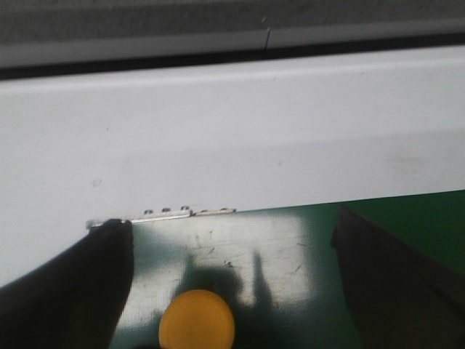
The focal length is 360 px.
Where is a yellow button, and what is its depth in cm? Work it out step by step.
Position in the image: (197, 321)
Opposite edges: (162, 319), (232, 319)
Apparent size = 232 - 162 = 70 px
True size ~ 4.0 cm
Depth = focal length * true size / apparent size = 360 * 4.0 / 70 = 20.6 cm
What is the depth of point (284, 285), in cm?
25.7
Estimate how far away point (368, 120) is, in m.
0.372
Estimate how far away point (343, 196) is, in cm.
33.8
